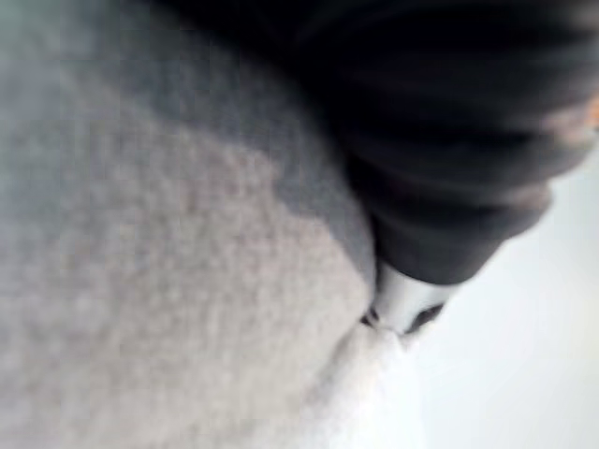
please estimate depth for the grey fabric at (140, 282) 4.9 centimeters
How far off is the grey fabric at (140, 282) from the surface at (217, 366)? 2.3 centimeters
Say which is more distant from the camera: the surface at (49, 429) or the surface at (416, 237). the surface at (416, 237)
